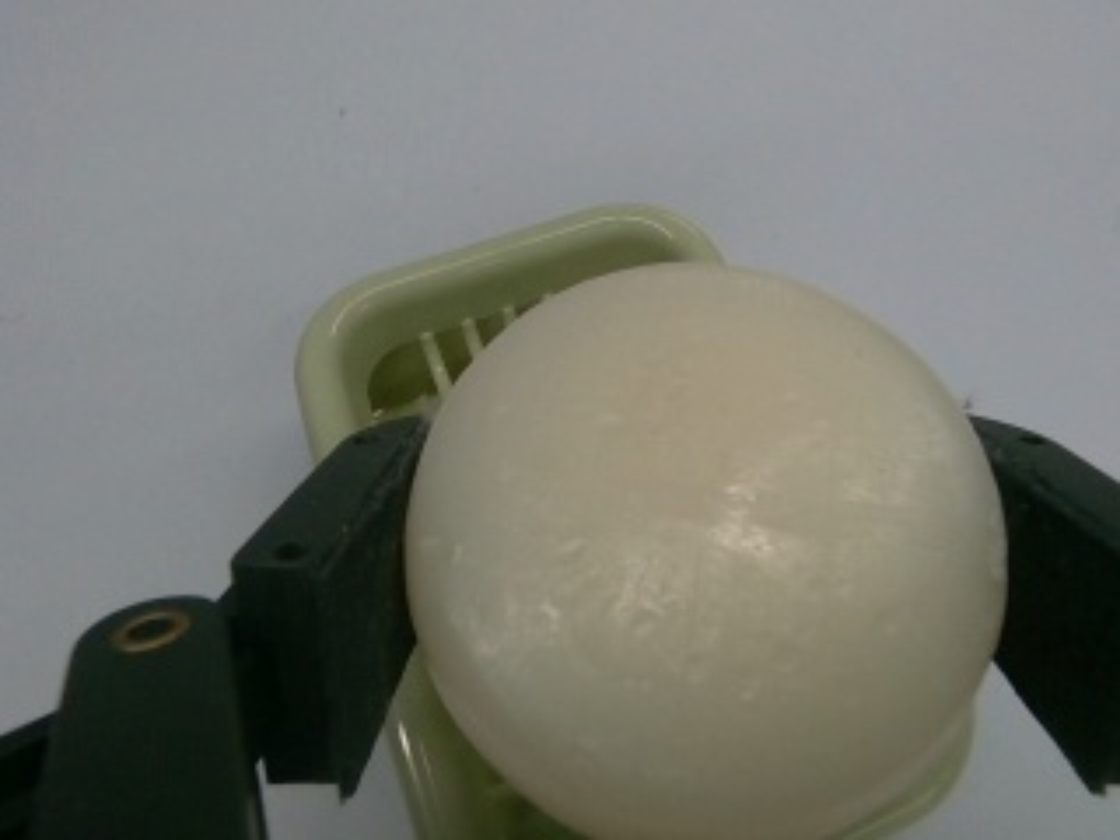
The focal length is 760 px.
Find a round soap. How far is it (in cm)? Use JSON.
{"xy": [705, 551], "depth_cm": 6.4}
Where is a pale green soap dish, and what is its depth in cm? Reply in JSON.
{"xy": [407, 323], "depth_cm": 14.9}
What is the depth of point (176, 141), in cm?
20.6
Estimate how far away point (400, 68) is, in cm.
22.1
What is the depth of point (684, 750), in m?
0.060
